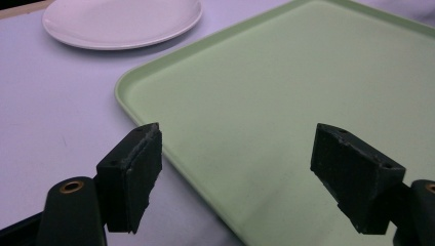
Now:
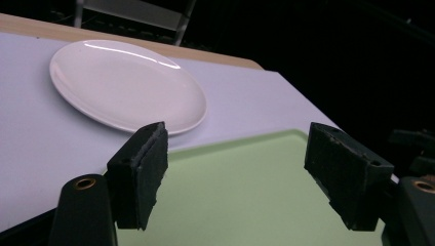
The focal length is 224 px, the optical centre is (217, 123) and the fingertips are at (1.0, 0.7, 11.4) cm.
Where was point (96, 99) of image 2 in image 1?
[95, 36]
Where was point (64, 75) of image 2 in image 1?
[59, 28]
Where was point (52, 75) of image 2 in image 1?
[47, 29]
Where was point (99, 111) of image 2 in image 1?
[100, 42]
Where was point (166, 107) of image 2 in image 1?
[161, 20]
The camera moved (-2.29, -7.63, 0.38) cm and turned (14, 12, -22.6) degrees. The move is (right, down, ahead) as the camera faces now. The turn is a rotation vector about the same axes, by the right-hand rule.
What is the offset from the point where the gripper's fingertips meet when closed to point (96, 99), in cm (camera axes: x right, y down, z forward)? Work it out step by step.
In image 1: (95, 36)
Lens distortion: small
With the camera's turn undone = (95, 36) rotated by (-14, -12, 22.6) degrees = (78, 37)
Parallax in y = 37 - 99 = -62 px
Pixels from centre = 37 - 123 = -86 px
Depth = (focal length * move down - pixels from centre * move ahead) / parallax = (224 * (-7.63) - (-86) * 0.38) / (-62) = (-1709.12 - (-32.68)) / (-62) = -1676.44 / (-62) = 27.0 cm
Right of the camera ≈ -14.8 cm
Down from the camera ≈ -2.9 cm
Offset = (right, down, depth) - fingertips = (-14.8, -2.9, 27.0) - (1.0, 0.7, 11.4) = (-15.8, -3.6, 15.6) cm
Between the fingers? no
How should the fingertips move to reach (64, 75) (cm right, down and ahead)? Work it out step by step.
In image 1: (59, 28)
Lens distortion: small
With the camera's turn undone = (59, 28) rotated by (-14, -12, 22.6) degrees = (45, 13)
Parallax in y = 13 - 75 = -62 px
Pixels from centre = 13 - 123 = -110 px
Depth = (focal length * move down - pixels from centre * move ahead) / parallax = (224 * (-7.63) - (-110) * 0.38) / (-62) = (-1709.12 - (-41.8)) / (-62) = -1667.32 / (-62) = 26.9 cm
Right of the camera ≈ -18.7 cm
Down from the camera ≈ -5.8 cm
Offset = (right, down, depth) - fingertips = (-18.7, -5.8, 26.9) - (1.0, 0.7, 11.4) = (-19.7, -6.5, 15.5) cm
Between the fingers? no
